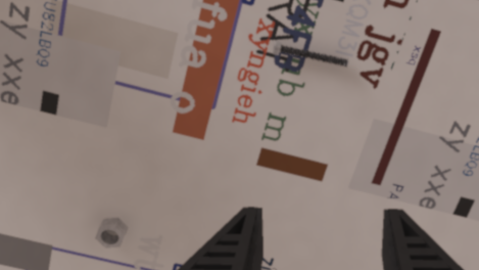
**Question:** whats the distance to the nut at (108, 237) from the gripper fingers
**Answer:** roughly 13.1 cm

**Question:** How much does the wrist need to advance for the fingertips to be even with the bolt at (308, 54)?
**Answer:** roughly 7.8 cm

